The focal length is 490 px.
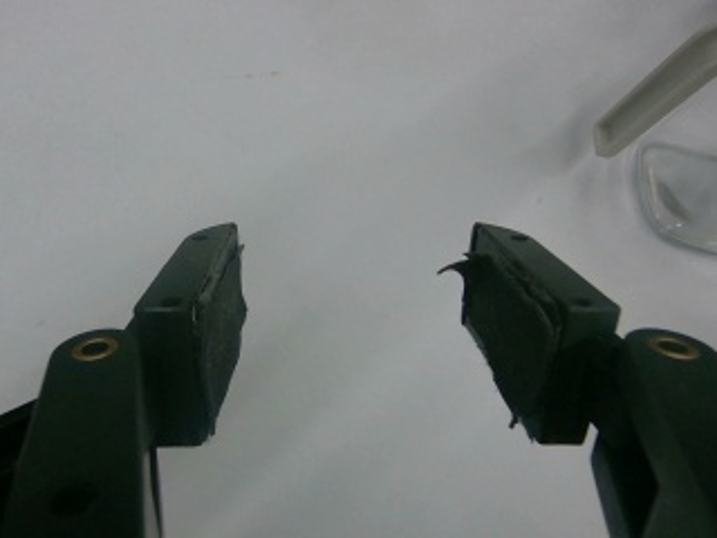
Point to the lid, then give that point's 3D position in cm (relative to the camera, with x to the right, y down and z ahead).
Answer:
(682, 86), at (14.4, -8.2, 22.8)

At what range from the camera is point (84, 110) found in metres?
0.218

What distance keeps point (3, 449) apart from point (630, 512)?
8.7 cm

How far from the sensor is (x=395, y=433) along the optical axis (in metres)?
0.194

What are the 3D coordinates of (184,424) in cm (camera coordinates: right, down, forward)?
(-2.9, 2.6, 7.9)

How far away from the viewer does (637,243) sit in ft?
0.870

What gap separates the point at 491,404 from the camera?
0.684ft

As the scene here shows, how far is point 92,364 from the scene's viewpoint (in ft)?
0.221

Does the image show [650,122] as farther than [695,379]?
Yes

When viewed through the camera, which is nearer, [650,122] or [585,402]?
[585,402]

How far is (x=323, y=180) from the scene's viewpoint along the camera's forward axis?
0.768 feet

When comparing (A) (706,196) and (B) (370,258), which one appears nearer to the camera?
(B) (370,258)

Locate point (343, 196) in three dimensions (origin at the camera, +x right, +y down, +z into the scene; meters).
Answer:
(-0.007, -0.035, 0.233)

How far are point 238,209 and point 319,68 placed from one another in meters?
0.100

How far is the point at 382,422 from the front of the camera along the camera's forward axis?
194 millimetres

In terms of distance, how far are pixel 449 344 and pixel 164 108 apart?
0.174 metres

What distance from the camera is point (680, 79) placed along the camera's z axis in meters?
0.227

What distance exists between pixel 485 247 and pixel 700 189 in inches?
9.71
